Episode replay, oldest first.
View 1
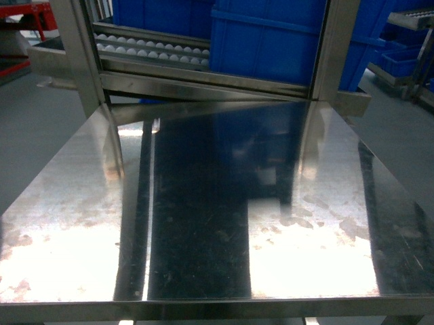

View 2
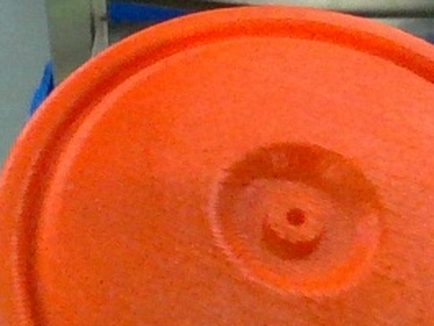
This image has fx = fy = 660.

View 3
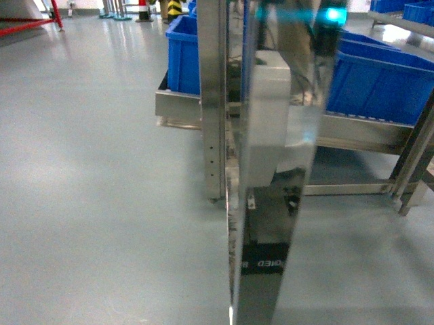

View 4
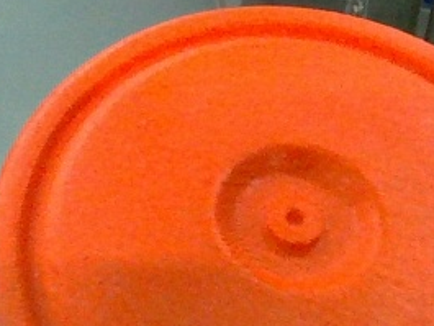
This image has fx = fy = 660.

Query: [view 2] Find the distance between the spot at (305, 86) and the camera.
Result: 0.071 m.
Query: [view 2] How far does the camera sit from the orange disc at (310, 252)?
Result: 0.071 m.
